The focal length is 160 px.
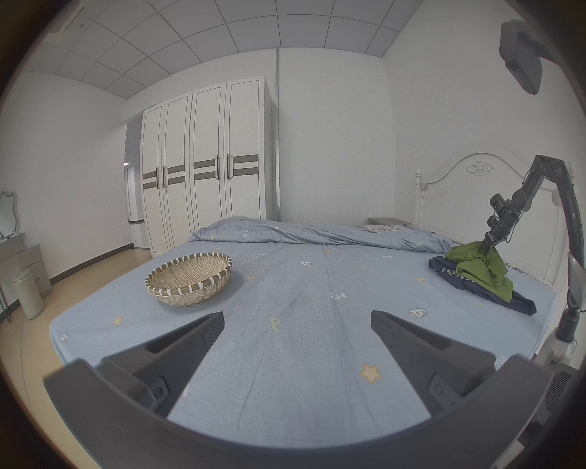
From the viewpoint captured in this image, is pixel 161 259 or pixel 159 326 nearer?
pixel 159 326

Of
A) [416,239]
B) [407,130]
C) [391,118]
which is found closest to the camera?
[416,239]

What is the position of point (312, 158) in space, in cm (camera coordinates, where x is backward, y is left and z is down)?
(-179.4, -23.5, -92.1)

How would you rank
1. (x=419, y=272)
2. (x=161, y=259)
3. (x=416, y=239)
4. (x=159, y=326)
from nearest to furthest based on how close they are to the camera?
1. (x=159, y=326)
2. (x=419, y=272)
3. (x=161, y=259)
4. (x=416, y=239)

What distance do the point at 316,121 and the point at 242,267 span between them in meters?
1.920

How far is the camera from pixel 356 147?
1.732 metres

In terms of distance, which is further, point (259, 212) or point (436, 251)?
point (259, 212)

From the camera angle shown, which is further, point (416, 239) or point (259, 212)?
point (259, 212)

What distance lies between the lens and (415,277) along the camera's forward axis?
491 millimetres

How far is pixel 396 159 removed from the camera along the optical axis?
5.601 ft

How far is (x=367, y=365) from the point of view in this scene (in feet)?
0.699

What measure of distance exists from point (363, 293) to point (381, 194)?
1.835 meters

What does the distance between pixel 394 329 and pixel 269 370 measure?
25.2 centimetres

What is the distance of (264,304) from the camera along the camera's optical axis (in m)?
0.395

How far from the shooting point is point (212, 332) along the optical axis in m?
0.078

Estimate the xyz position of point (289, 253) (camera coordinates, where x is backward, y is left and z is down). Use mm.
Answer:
(-769, 20, 93)

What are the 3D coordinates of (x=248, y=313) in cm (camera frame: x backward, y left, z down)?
(-35.9, 10.9, 19.3)

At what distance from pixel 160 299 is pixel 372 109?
257.4 centimetres

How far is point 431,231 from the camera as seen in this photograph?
3.770 feet

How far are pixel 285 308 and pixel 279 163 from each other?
1.768 meters

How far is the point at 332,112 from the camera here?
163.2 centimetres

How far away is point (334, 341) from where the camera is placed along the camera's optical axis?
10.91 inches

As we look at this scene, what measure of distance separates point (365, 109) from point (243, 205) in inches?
76.15
